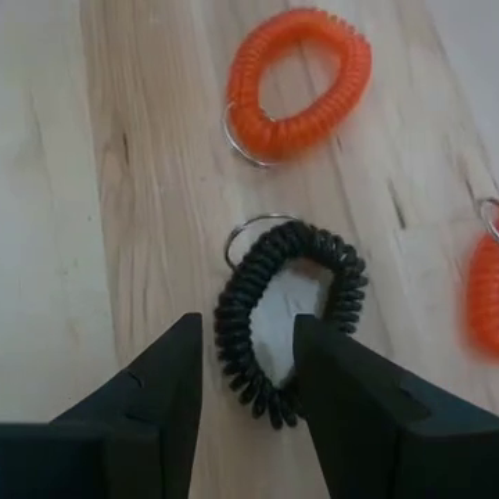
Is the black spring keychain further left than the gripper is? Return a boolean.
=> False
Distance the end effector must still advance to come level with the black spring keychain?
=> Something like 2.6 cm.
